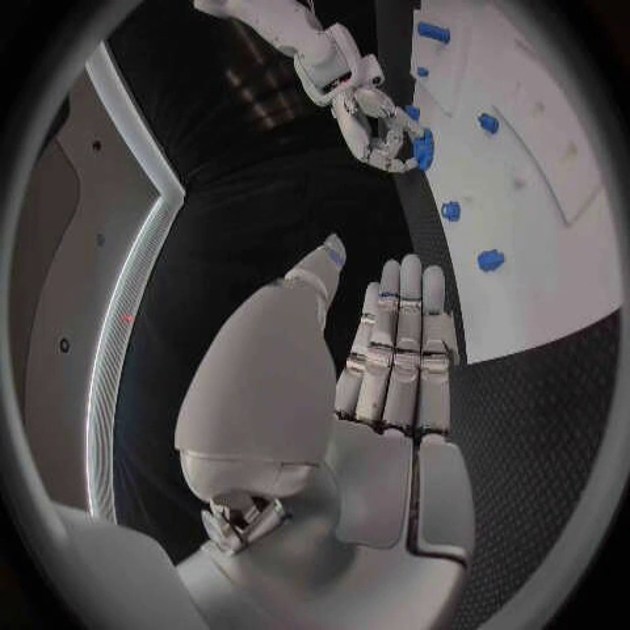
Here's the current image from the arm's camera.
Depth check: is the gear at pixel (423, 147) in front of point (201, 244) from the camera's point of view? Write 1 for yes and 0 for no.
1

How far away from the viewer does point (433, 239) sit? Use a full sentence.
From where the picture was taken, point (433, 239) is about 27 centimeters away.

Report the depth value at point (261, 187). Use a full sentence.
From where the picture was taken, point (261, 187) is about 115 centimeters away.

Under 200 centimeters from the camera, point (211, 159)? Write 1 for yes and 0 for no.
1

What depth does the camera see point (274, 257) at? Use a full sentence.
In this image, the depth of point (274, 257) is roughly 91 centimeters.

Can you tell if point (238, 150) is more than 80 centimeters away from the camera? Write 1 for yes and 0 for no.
1

